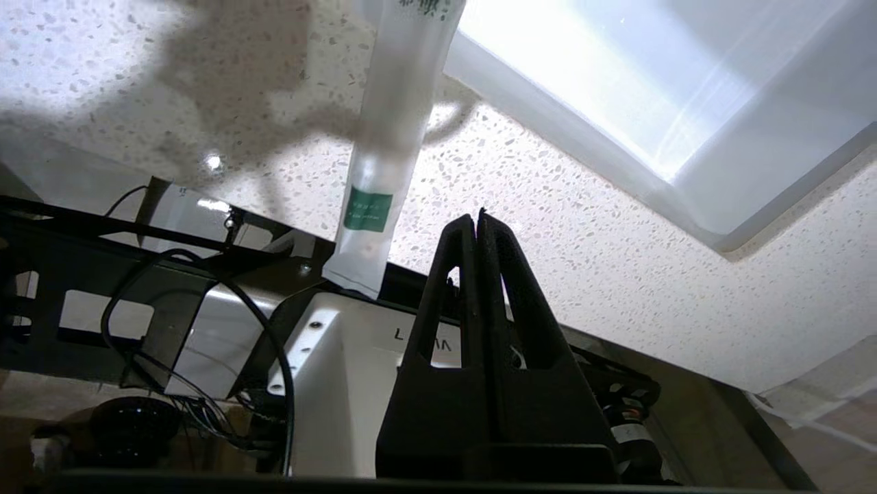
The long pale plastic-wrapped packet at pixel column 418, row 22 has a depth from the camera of 20 centimetres.
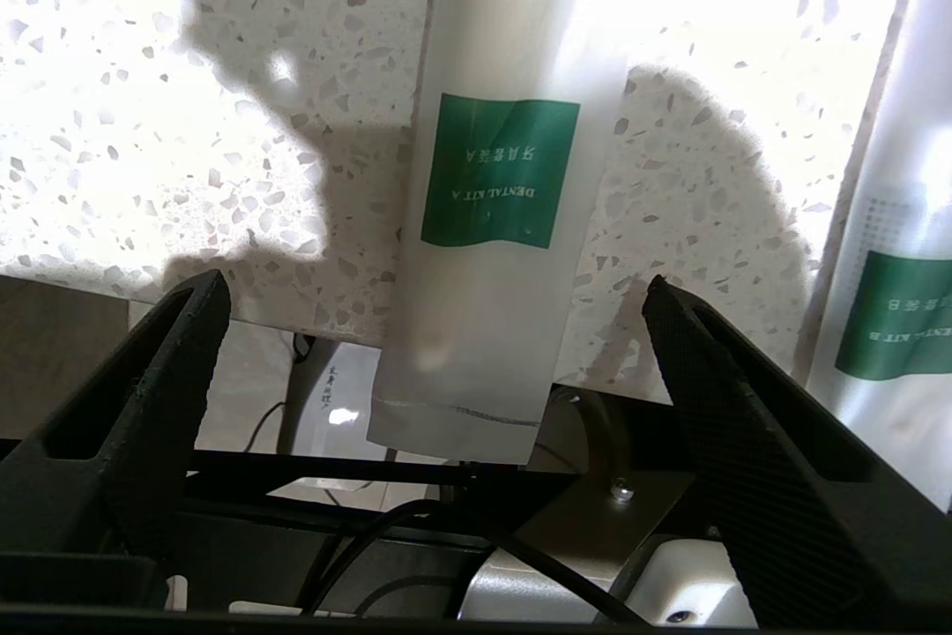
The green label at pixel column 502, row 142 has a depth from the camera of 11 centimetres.
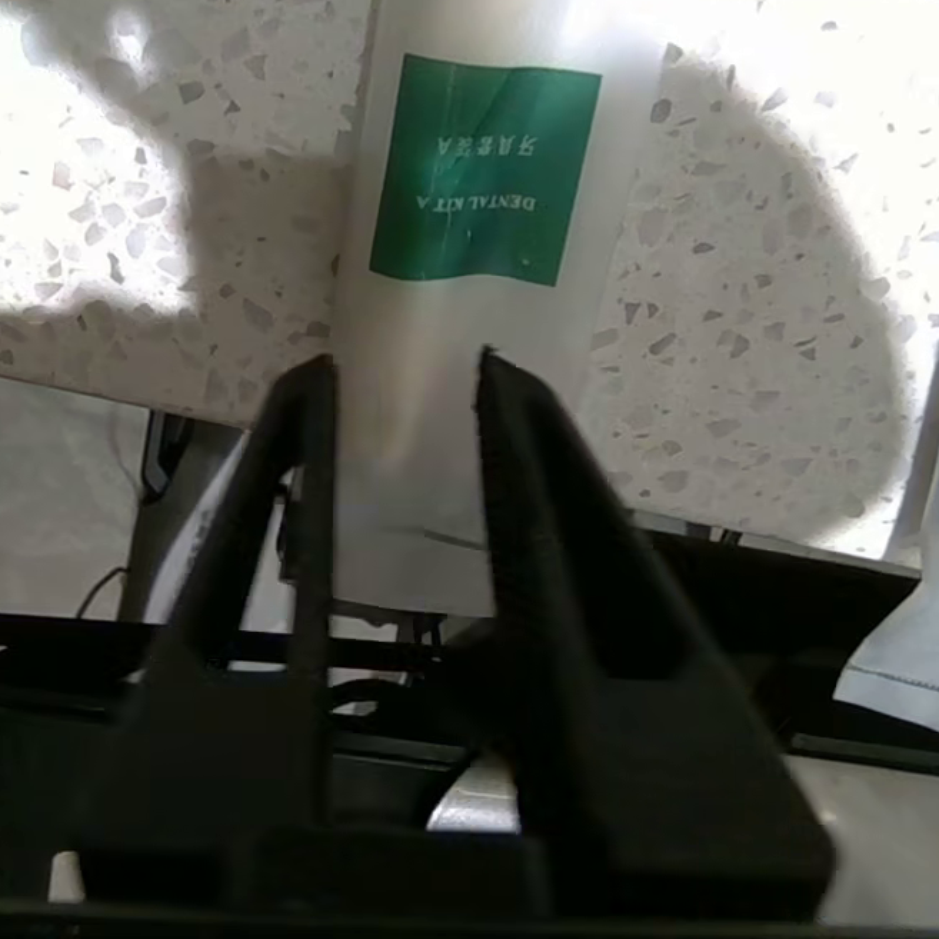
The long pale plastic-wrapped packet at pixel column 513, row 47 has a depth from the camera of 12 centimetres.
